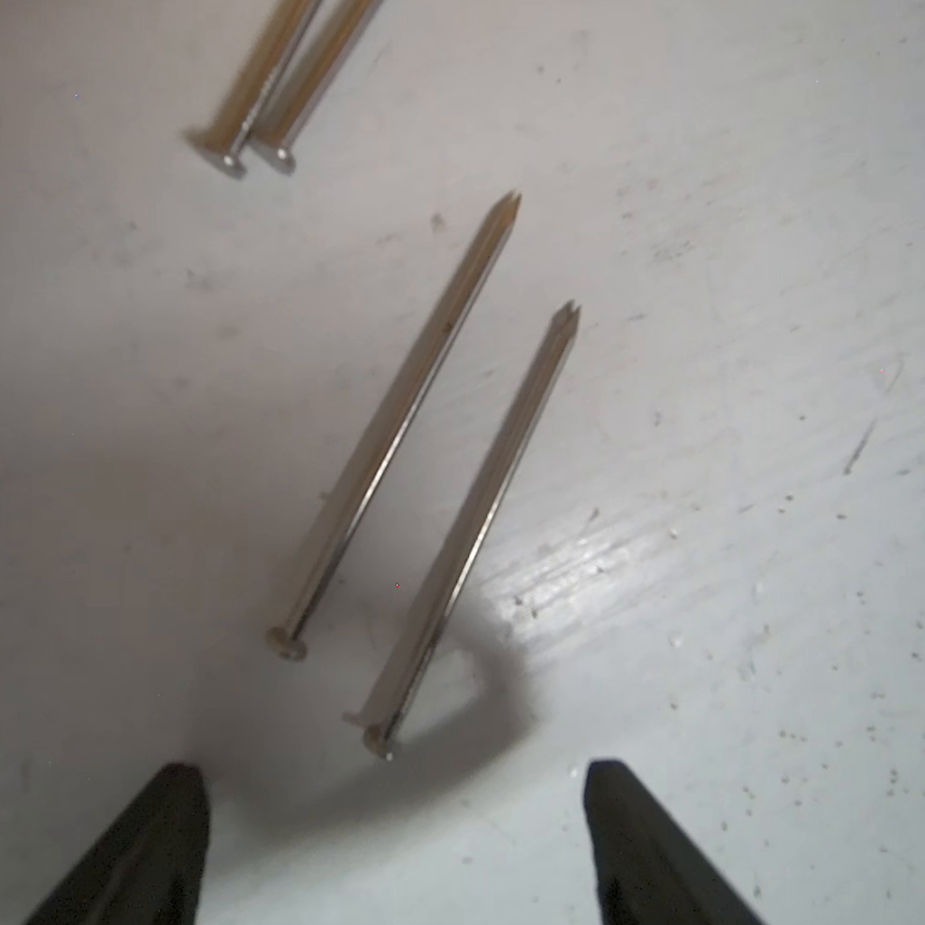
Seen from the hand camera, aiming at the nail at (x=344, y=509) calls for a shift up.
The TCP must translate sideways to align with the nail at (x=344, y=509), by 0.9 centimeters to the left.
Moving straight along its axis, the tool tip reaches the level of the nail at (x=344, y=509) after 1.9 centimeters.
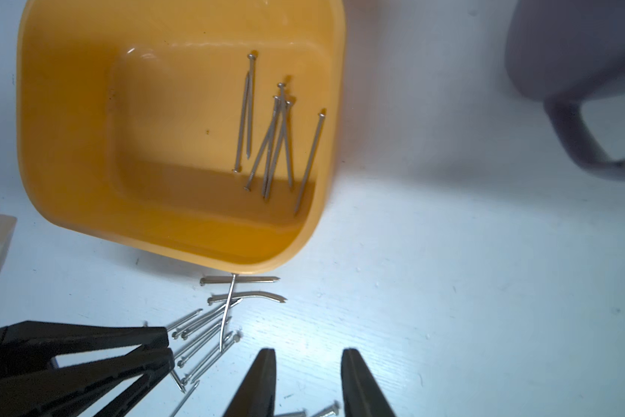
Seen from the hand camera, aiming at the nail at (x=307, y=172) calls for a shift up.
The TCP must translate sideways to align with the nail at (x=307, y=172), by 0.1 centimeters to the left.
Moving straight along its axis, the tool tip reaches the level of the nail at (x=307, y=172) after 12.5 centimeters.
